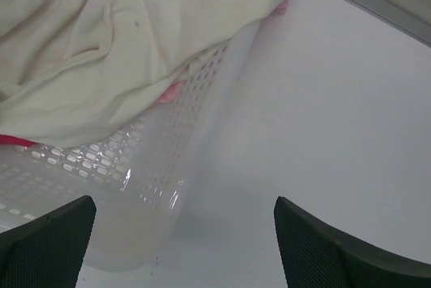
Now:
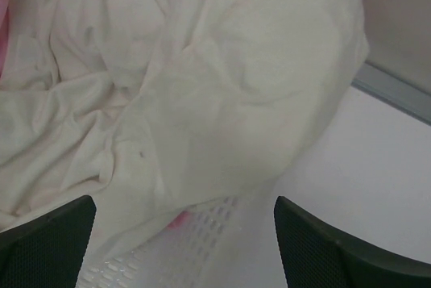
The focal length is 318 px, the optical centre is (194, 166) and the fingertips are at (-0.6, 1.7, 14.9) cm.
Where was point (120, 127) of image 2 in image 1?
out of view
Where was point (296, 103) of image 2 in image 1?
out of view
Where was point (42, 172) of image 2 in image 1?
[44, 44]
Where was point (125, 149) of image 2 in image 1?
[121, 19]
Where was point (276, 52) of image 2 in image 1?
out of view
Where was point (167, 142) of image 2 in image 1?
[159, 11]
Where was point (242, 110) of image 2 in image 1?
out of view
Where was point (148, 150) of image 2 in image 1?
[143, 20]
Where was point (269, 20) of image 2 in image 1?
out of view
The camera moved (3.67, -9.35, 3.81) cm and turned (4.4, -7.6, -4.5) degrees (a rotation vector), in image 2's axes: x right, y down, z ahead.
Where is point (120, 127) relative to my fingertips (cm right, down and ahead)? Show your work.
In image 1: out of view, so can't triangulate
Depth by eye ≈ 23.9 cm
Right of the camera = (x − centre x) × depth ÷ focal length = (120 − 194) × 23.9 ÷ 318 = -5.6 cm
Down from the camera = (y − centre y) × depth ÷ focal length = (127 − 166) × 23.9 ÷ 318 = -2.9 cm
Offset = (right, down, depth) − fingertips = (-5.6, -2.9, 23.9) − (-0.6, 1.7, 14.9) = (-5.0, -4.6, 9.0) cm
Would closing now pinch that exact spot? no
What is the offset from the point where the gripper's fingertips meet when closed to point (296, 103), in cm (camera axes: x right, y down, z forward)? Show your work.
In image 1: out of view, so can't triangulate
Depth by eye ≈ 20.4 cm
Right of the camera = (x − centre x) × depth ÷ focal length = (296 − 194) × 20.4 ÷ 318 = 6.5 cm
Down from the camera = (y − centre y) × depth ÷ focal length = (103 − 166) × 20.4 ÷ 318 = -4.0 cm
Offset = (right, down, depth) − fingertips = (6.5, -4.0, 20.4) − (-0.6, 1.7, 14.9) = (7.1, -5.7, 5.5) cm
Would closing now pinch that exact spot? no
